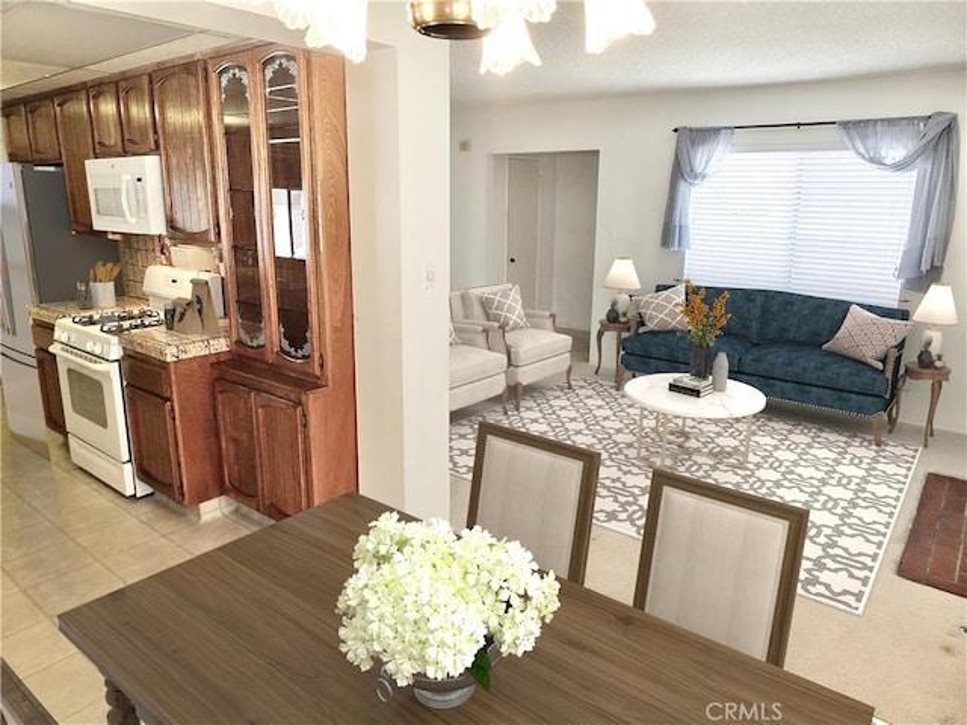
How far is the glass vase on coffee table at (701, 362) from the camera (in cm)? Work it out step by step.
Edges: (701, 345), (701, 379)
Physical size ≈ 22.0 cm
Apparent size = 379 - 345 = 34 px
Focal length ≈ 680 px
Depth = focal length · physical size / apparent size = 680 · 22.0 / 34 = 440.0 cm
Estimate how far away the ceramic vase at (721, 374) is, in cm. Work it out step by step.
Edges: (722, 351), (718, 392)
Physical size ≈ 26.0 cm
Apparent size = √((722 - 718)² + (392 - 351)²) = 41 px
Depth = focal length · physical size / apparent size = 680 · 26.0 / 41 = 431.2 cm
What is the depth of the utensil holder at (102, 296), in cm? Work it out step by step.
Edges: (90, 294), (115, 294)
Physical size ≈ 16.5 cm
Apparent size = 115 - 90 = 25 px
Depth = focal length · physical size / apparent size = 680 · 16.5 / 25 = 448.8 cm
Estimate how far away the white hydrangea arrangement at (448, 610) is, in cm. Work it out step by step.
Edges: (336, 600), (560, 600)
Physical size ≈ 37.9 cm
Apparent size = 560 - 336 = 224 px
Depth = focal length · physical size / apparent size = 680 · 37.9 / 224 = 115.1 cm
